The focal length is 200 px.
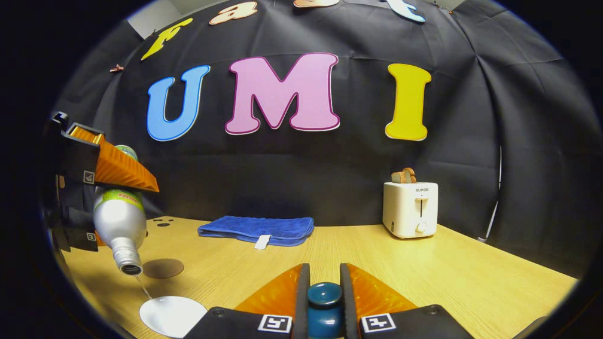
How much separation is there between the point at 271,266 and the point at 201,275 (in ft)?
0.495

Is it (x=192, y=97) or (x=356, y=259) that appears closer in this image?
(x=356, y=259)

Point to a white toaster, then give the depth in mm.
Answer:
(410,208), 414 mm

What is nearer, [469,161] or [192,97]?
[469,161]

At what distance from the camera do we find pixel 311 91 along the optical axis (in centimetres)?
56.6

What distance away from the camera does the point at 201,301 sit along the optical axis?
18.8cm

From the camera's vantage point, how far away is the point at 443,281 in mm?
197

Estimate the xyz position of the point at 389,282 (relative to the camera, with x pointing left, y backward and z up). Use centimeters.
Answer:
(-14.2, -24.1, -21.3)

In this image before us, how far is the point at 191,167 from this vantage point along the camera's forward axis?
0.638m

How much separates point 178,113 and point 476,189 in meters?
1.115

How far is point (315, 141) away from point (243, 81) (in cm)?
34.7

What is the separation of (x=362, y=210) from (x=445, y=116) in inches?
18.97

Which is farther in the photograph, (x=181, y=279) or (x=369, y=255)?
(x=369, y=255)

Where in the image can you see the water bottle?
(118, 224)

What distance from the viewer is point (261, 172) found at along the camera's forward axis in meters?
0.634

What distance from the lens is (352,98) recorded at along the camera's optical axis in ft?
1.834

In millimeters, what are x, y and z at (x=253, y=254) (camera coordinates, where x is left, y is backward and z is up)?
(120, -408, -229)

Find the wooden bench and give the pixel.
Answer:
[478,279]

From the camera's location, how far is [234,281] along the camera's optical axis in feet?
0.876

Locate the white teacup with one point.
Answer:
(172, 315)

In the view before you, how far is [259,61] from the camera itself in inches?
21.73

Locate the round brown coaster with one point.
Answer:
(162, 268)

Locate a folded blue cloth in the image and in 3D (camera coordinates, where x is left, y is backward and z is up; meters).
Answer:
(256,228), at (0.144, -0.566, -0.208)
